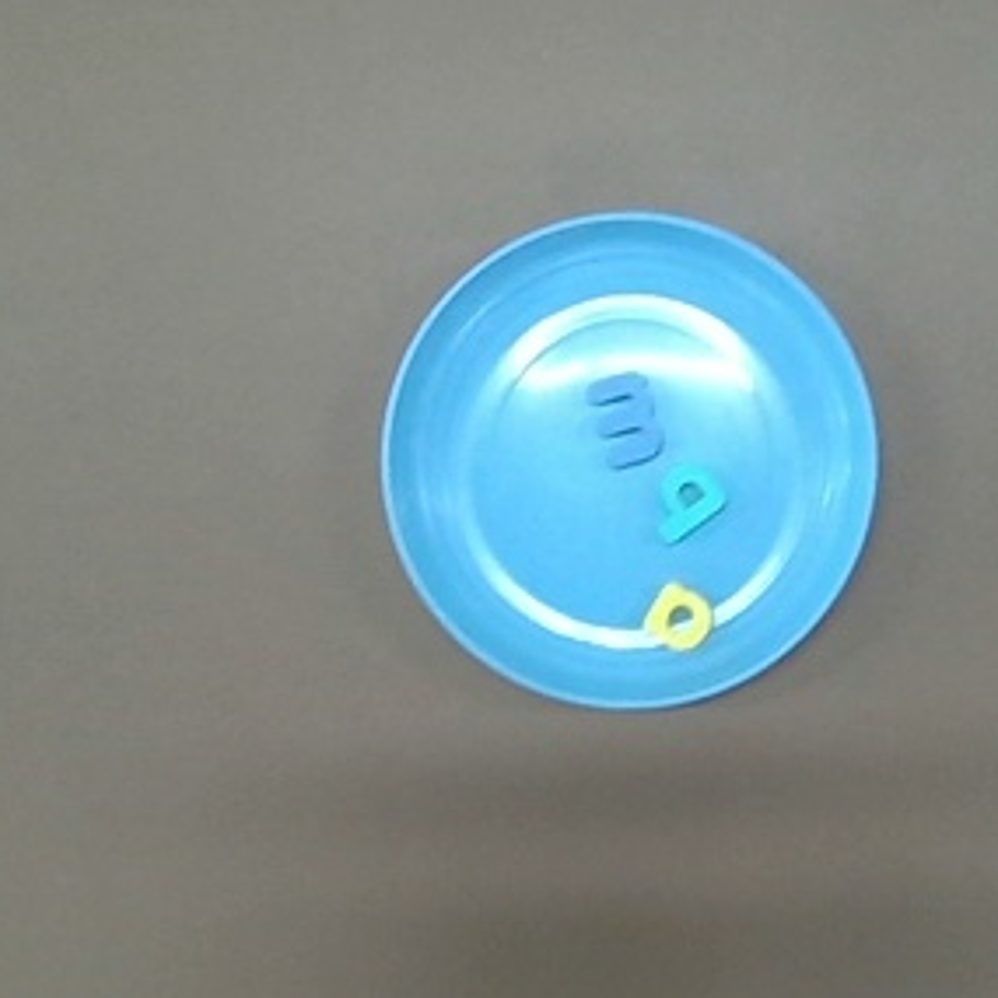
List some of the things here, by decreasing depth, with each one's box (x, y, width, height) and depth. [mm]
1. yellow letter: [644, 581, 70, 70]; 557 mm
2. teal letter: [658, 462, 70, 81]; 557 mm
3. blue plate: [382, 214, 497, 497]; 556 mm
4. blue letter: [585, 371, 80, 98]; 556 mm

